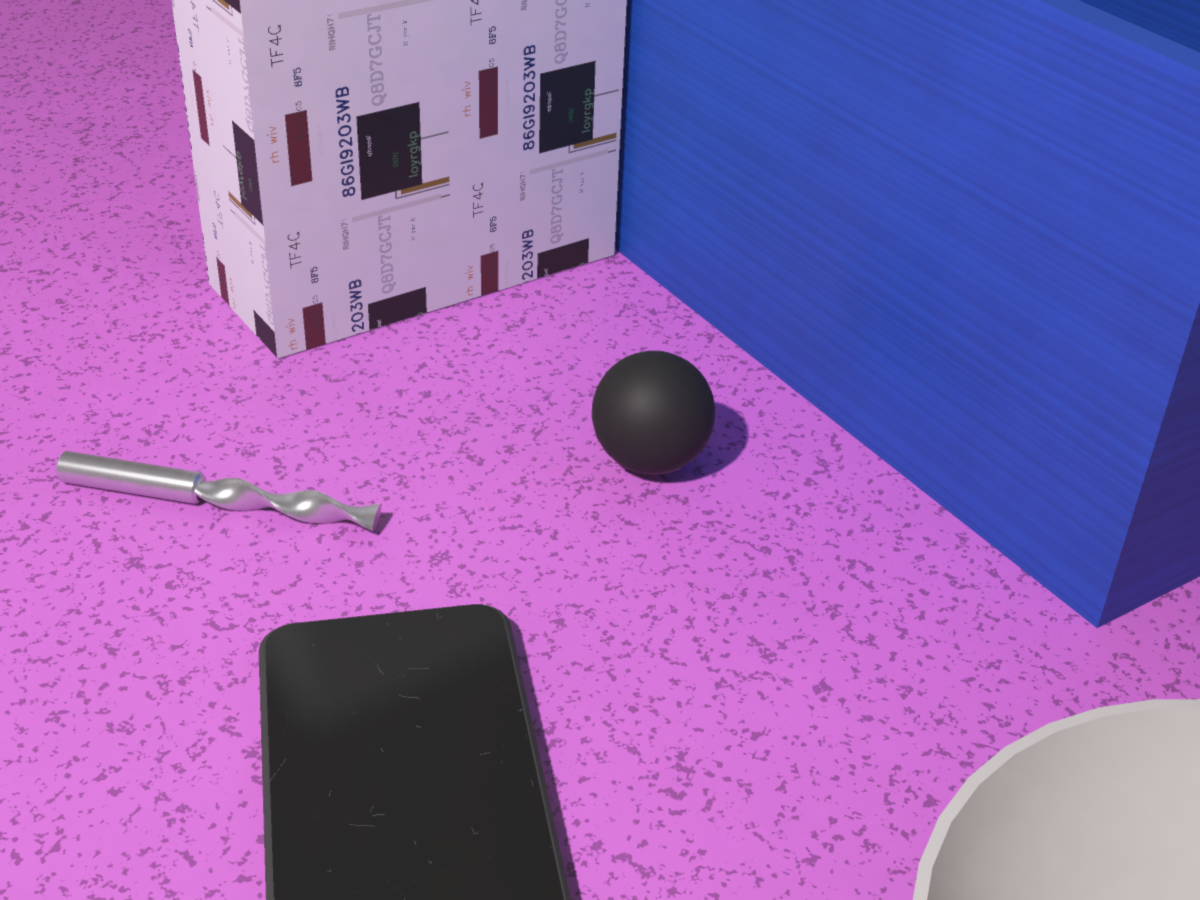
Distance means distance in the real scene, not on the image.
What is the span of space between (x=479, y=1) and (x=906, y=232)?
171mm

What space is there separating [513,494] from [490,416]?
4.5 centimetres

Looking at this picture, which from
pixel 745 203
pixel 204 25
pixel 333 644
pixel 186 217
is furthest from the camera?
pixel 186 217

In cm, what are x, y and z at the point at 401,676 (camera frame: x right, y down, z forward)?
(-5.5, 6.3, 42.4)

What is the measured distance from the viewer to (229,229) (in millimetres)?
561

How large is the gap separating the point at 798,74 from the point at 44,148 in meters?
0.370

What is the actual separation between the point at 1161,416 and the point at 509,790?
202mm

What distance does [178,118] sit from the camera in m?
0.725

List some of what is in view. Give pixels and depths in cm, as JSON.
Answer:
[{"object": "ball", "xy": [653, 412], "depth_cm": 48.9}]

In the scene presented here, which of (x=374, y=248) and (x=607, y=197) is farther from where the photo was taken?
(x=607, y=197)

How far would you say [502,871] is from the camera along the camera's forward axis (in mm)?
373

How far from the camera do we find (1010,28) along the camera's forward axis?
1.381 feet

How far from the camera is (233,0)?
0.487 m

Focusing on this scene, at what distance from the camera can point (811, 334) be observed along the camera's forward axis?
0.541m

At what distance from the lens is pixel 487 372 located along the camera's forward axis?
0.562m

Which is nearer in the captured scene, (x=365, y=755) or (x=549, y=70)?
(x=365, y=755)

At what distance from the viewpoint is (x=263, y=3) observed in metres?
0.487

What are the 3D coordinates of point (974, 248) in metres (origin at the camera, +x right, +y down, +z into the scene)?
(0.112, -0.060, 0.458)
